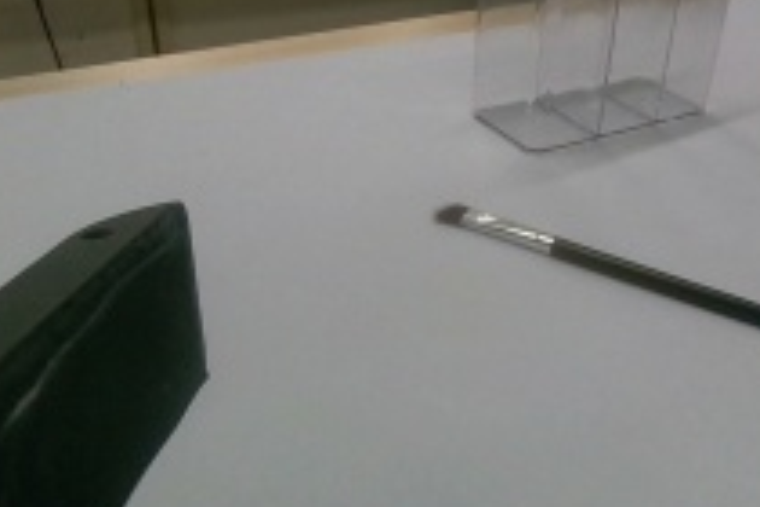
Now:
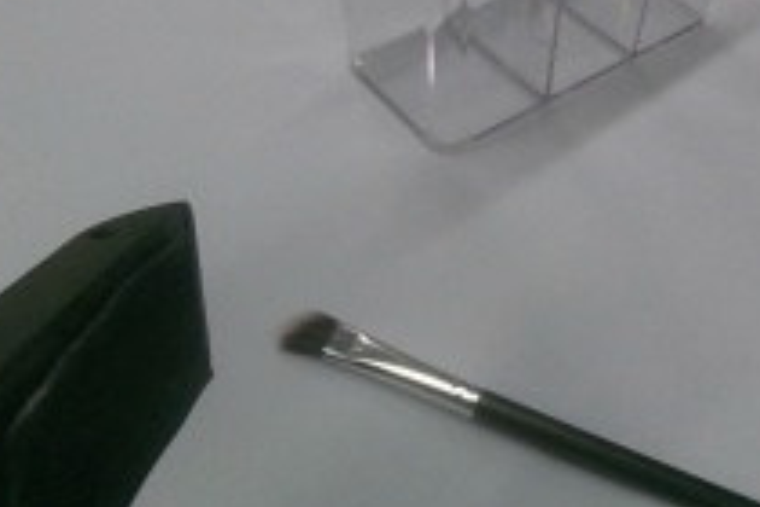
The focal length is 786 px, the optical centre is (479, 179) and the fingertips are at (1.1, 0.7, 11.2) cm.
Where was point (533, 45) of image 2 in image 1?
[588, 112]
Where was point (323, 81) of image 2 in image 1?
[450, 121]
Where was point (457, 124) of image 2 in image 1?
[542, 141]
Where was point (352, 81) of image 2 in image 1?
[472, 121]
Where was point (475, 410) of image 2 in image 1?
[551, 248]
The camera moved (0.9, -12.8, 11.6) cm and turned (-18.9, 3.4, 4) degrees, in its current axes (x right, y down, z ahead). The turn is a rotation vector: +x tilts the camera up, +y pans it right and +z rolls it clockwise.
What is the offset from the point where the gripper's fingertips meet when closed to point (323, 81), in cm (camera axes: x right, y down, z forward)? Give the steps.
Same point in image 1: (450, 121)
Lens distortion: small
Corrected for the turn = (450, 121) rotated by (18.9, -3.4, -4) degrees = (384, -153)
Shift in y = -153 - 81 = -234 px
Pixels from centre = -153 - 179 = -332 px
Depth = (focal length × move down - pixels from centre × move ahead) / shift = (786 × (-12.8) - (-332) × 11.6) / (-234) = (-10060.8 - (-3851.2)) / (-234) = -6209.6 / (-234) = 26.5 cm
Right of the camera = (x - centre x) × depth / focal length = (323 - 479) × 26.5 / 786 = -5.3 cm
Down from the camera = (y - centre y) × depth / focal length = (81 - 179) × 26.5 / 786 = -3.3 cm
Offset = (right, down, depth) - fingertips = (-5.3, -3.3, 26.5) - (1.1, 0.7, 11.2) = (-6.4, -4.0, 15.3) cm
Between the fingers? no
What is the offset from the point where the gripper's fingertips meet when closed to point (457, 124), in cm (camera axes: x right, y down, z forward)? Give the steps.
Same point in image 1: (542, 141)
Lens distortion: small
Corrected for the turn = (542, 141) rotated by (18.9, -3.4, -4) degrees = (485, -136)
Shift in y = -136 - 124 = -260 px
Pixels from centre = -136 - 179 = -315 px
Depth = (focal length × move down - pixels from centre × move ahead) / shift = (786 × (-12.8) - (-315) × 11.6) / (-260) = (-10060.8 - (-3654)) / (-260) = -6406.8 / (-260) = 24.6 cm
Right of the camera = (x - centre x) × depth / focal length = (457 - 479) × 24.6 / 786 = -0.7 cm
Down from the camera = (y - centre y) × depth / focal length = (124 - 179) × 24.6 / 786 = -1.7 cm
Offset = (right, down, depth) - fingertips = (-0.7, -1.7, 24.6) - (1.1, 0.7, 11.2) = (-1.8, -2.4, 13.4) cm
Between the fingers? no
